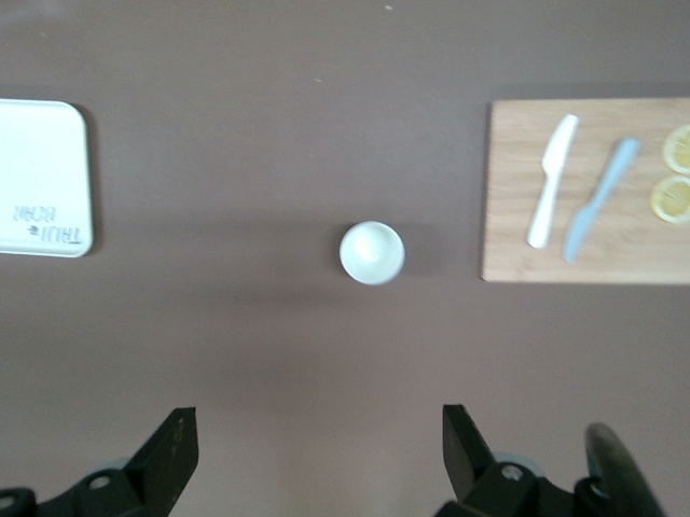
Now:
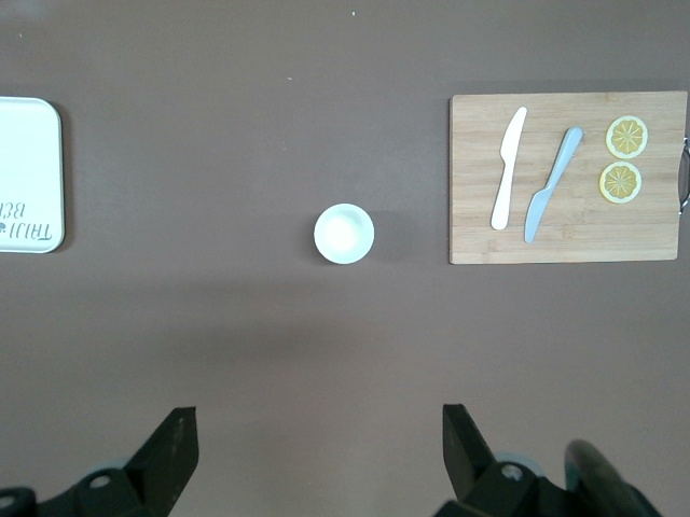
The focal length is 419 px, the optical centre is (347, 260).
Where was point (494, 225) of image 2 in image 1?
[531, 242]
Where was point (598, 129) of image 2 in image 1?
[657, 140]
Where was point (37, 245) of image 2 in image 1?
[67, 248]
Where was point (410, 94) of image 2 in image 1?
[447, 98]
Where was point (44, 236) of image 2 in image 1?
[74, 240]
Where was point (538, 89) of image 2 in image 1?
[591, 94]
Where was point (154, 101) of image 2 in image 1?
[178, 104]
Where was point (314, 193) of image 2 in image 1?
[342, 203]
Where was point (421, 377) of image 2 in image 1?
[445, 391]
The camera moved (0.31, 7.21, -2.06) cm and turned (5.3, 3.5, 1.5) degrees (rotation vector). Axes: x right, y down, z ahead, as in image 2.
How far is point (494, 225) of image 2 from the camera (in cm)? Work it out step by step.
Same point in image 1: (531, 242)
Lens distortion: small
Corrected for the turn = (531, 242) rotated by (-5.3, -3.5, -1.5) degrees = (501, 276)
Shift in y = 276 - 225 = 51 px
Pixels from centre = 276 - 260 = 16 px
Depth = (focal length · move down - pixels from centre · move ahead) / shift = (419 · 7.21 - 16 · (-2.06)) / 51 = (3020.99 - (-32.96)) / 51 = 3053.95 / 51 = 59.9 cm
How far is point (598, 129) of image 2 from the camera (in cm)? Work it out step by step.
Same point in image 1: (657, 140)
Lens distortion: small
Corrected for the turn = (657, 140) rotated by (-5.3, -3.5, -1.5) degrees = (610, 178)
Shift in y = 178 - 129 = 49 px
Pixels from centre = 178 - 260 = -82 px
Depth = (focal length · move down - pixels from centre · move ahead) / shift = (419 · 7.21 - (-82) · (-2.06)) / 49 = (3020.99 - 168.92) / 49 = 2852.07 / 49 = 58.2 cm
